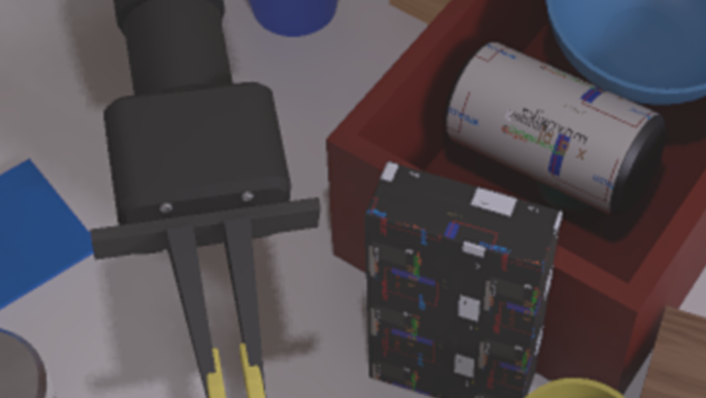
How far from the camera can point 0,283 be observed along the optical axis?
893 millimetres

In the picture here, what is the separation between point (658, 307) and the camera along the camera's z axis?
792mm

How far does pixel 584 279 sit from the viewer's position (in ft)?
2.454

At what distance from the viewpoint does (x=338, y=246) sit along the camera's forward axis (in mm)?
891

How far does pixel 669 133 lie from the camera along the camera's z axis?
0.948 metres

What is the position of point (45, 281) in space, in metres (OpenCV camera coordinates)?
(-0.187, 0.050, 0.897)

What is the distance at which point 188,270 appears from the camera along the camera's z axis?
0.611 metres

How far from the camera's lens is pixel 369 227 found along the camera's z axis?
719mm

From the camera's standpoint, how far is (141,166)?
61.1cm

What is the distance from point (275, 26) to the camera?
1.000m
